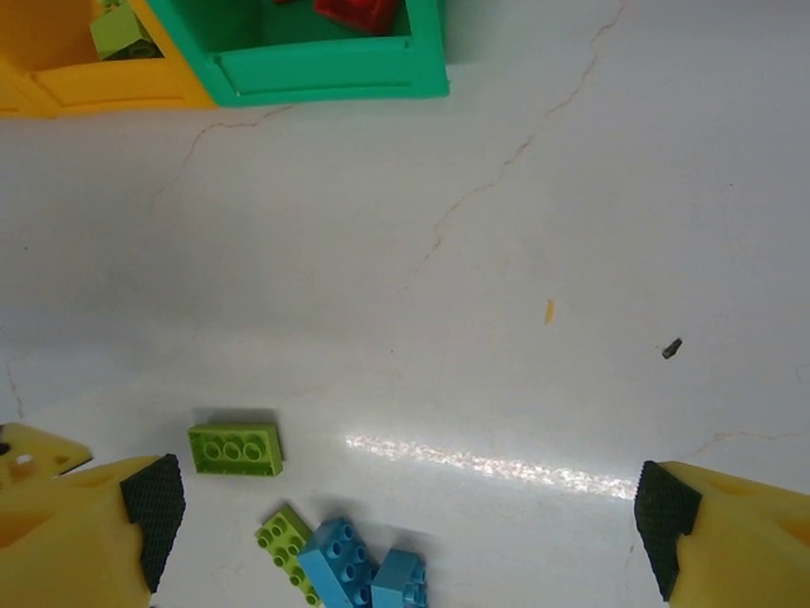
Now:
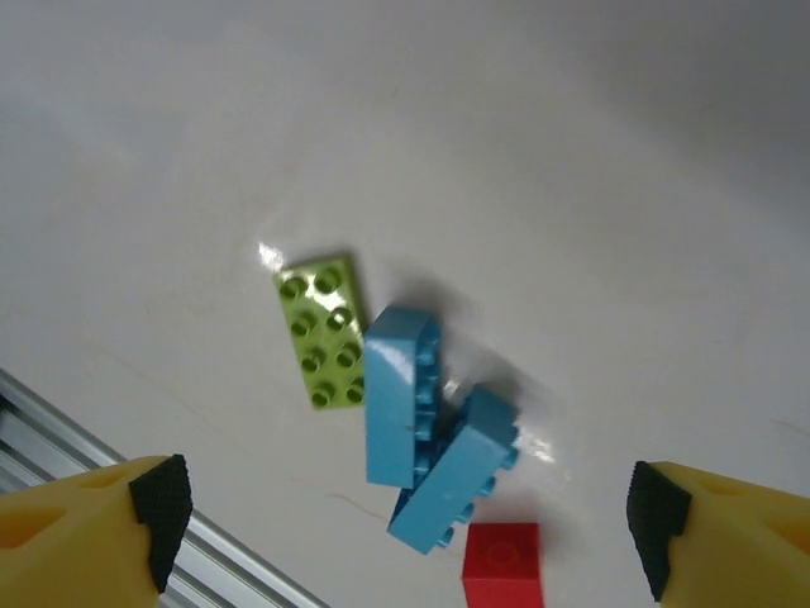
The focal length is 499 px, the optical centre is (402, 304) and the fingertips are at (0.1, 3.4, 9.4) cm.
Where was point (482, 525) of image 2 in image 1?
out of view
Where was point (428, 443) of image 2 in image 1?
[363, 605]
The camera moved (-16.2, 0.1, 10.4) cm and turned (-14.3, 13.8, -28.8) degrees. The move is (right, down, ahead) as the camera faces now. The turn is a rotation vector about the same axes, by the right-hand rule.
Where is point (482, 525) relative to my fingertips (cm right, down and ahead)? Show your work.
In image 1: out of view, so can't triangulate
Depth: about 22.6 cm
Right of the camera = (x - centre x) * depth / focal length = (482 - 402) * 22.6 / 499 = 3.6 cm
Down from the camera = (y - centre y) * depth / focal length = (525 - 304) * 22.6 / 499 = 10.0 cm
Offset = (right, down, depth) - fingertips = (3.6, 10.0, 22.6) - (0.1, 3.4, 9.4) = (3.5, 6.6, 13.2) cm
If I closed now, would that point be between the fingertips? no
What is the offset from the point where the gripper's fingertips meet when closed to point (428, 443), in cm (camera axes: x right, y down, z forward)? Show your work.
In image 1: (363, 605)
Lens distortion: small
Corrected for the turn = (363, 605) rotated by (14.3, -13.8, 28.8) degrees = (142, 393)
Disparity in x = 142 - 428 = -286 px
Pixels from centre = 142 - 402 = -260 px
Depth = (focal length * move right - pixels from centre * move ahead) / disparity = (499 * (-16.2) - (-260) * 10.4) / (-286) = (-8083.8 - (-2704)) / (-286) = -5379.8 / (-286) = 18.8 cm
Right of the camera = (x - centre x) * depth / focal length = (428 - 402) * 18.8 / 499 = 1.0 cm
Down from the camera = (y - centre y) * depth / focal length = (443 - 304) * 18.8 / 499 = 5.2 cm
Offset = (right, down, depth) - fingertips = (1.0, 5.2, 18.8) - (0.1, 3.4, 9.4) = (0.9, 1.8, 9.4) cm
If I closed now, would that point be between the fingertips? no
